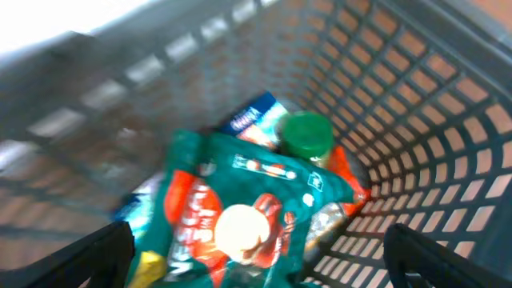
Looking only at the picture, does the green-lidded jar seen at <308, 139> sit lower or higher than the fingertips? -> Higher.
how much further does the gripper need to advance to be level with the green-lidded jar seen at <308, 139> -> 0.228 metres.
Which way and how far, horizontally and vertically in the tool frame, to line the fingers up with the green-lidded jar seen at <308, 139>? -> Right by 0.064 metres and down by 0.068 metres.
